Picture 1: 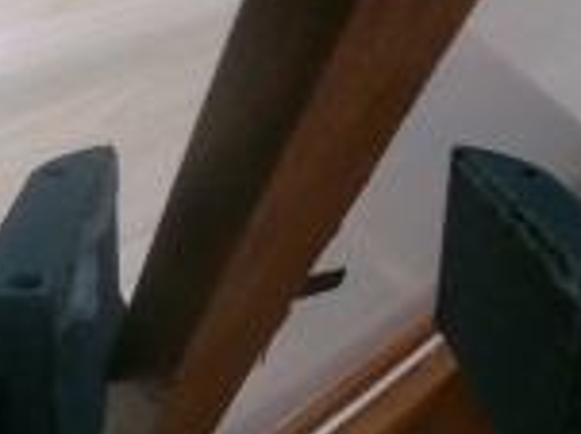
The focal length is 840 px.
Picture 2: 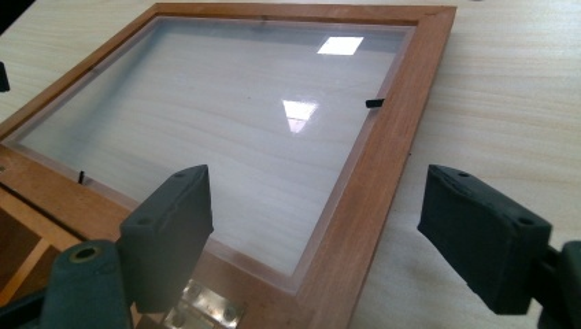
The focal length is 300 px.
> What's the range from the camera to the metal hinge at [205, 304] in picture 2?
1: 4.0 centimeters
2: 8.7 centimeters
2
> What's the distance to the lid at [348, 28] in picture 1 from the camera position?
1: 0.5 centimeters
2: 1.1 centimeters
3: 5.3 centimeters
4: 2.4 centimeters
3
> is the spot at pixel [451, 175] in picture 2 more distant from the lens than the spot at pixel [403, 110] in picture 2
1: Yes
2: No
2
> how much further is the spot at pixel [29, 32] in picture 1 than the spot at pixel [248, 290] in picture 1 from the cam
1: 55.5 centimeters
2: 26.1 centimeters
2
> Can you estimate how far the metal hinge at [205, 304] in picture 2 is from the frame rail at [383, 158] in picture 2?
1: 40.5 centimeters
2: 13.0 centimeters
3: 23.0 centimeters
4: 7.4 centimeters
4
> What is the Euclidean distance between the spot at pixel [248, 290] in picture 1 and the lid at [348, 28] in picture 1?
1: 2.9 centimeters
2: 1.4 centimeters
1
